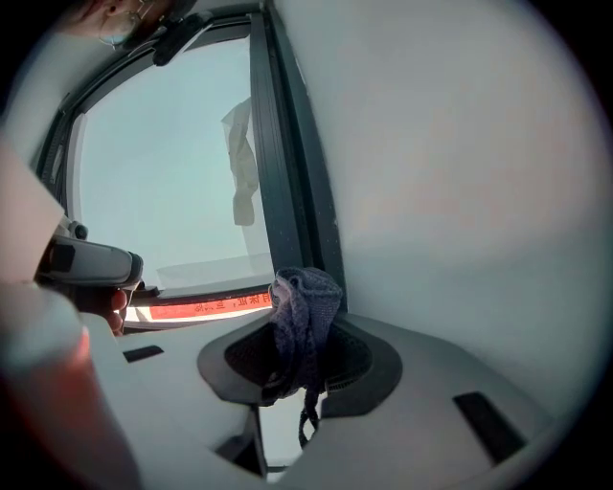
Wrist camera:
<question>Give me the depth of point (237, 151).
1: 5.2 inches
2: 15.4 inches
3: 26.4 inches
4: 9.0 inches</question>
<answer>4</answer>
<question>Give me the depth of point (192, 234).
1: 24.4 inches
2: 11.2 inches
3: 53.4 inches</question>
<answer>2</answer>
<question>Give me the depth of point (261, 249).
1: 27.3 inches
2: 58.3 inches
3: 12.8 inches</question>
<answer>3</answer>
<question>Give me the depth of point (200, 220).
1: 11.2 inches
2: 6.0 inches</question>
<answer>1</answer>
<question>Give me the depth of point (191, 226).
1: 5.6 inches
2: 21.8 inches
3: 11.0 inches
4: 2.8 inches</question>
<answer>3</answer>
